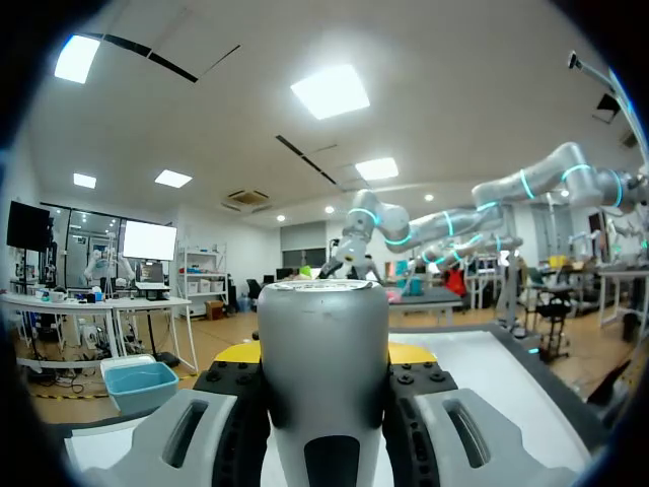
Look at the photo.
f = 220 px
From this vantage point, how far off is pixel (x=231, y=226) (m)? 5.10
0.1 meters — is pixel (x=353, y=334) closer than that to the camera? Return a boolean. true
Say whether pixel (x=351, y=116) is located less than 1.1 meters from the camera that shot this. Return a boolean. false
